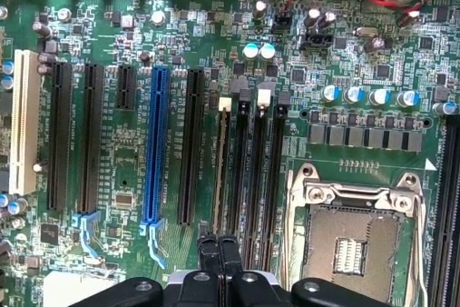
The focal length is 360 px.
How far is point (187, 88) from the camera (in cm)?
20.2
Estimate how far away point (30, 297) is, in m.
0.232
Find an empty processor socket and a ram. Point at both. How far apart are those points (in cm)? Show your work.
Empty processor socket: pixel (352, 241), depth ≈ 20.2 cm
Ram: pixel (221, 169), depth ≈ 20.8 cm
Gap across the image ≈ 8.5 cm
Depth gap = 20.8 - 20.2 = 0.6 cm
Distance = √(gap across the image² + depth gap²) = √(8.5² + 0.6²) = 8.5 cm
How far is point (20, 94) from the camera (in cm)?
20.9
